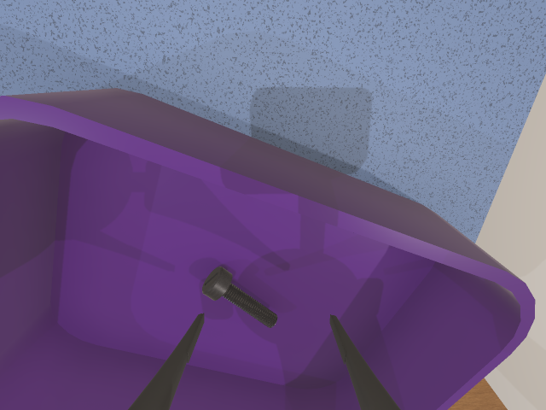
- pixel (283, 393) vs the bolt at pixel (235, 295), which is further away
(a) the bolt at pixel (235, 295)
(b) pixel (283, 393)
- (b) pixel (283, 393)
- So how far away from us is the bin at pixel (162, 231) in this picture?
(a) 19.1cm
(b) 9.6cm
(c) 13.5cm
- (a) 19.1cm
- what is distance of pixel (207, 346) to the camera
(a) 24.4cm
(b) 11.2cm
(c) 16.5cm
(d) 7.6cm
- (a) 24.4cm
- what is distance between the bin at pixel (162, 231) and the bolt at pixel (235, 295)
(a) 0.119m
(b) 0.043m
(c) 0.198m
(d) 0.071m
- (d) 0.071m
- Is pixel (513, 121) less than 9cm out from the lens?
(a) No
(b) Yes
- (a) No
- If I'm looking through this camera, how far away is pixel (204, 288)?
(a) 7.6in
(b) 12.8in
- (a) 7.6in
